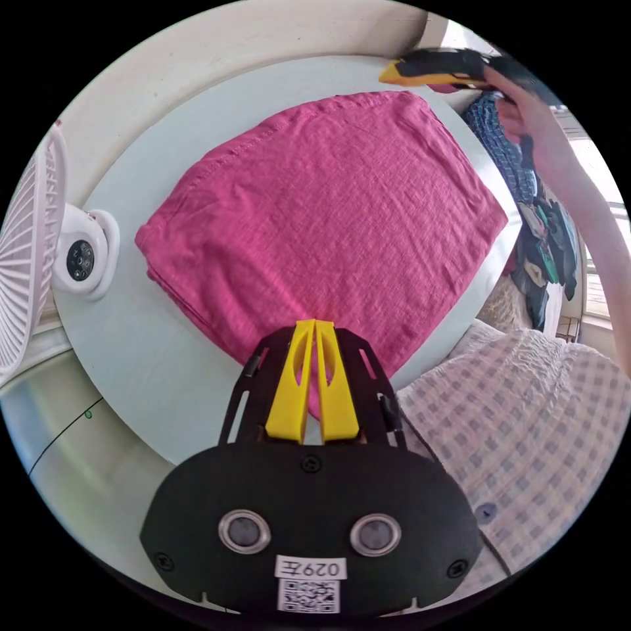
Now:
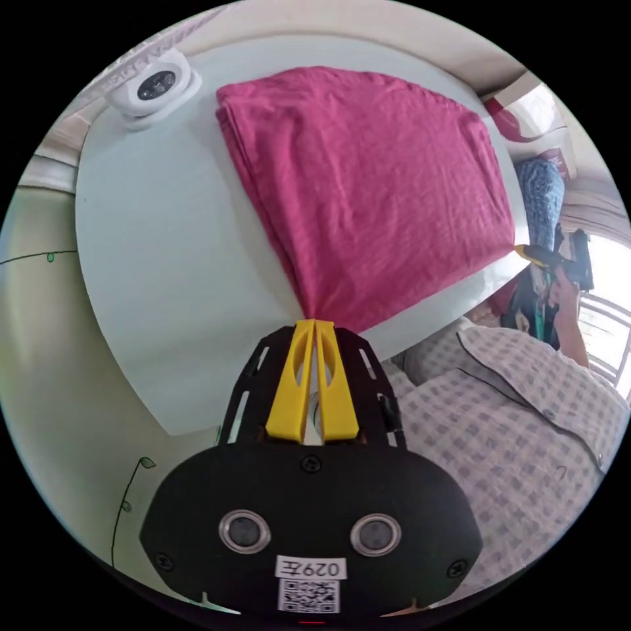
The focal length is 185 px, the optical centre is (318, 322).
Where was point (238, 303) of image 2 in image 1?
hidden
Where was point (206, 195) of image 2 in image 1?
[187, 358]
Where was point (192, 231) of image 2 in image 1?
[196, 388]
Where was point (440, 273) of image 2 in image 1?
[425, 322]
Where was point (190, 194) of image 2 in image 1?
[175, 361]
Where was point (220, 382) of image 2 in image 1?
hidden
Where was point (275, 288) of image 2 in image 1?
hidden
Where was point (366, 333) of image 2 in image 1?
hidden
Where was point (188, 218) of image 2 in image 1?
[187, 380]
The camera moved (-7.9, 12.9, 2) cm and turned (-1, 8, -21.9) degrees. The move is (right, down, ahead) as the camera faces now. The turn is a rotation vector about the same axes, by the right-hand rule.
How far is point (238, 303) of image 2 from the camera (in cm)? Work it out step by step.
Same point in image 1: hidden, so can't triangulate
Estimated depth ≈ 22.6 cm
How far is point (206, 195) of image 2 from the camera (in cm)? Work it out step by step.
Same point in image 1: (187, 358)
Lens distortion: too large to triangulate
Estimated depth ≈ 17.4 cm
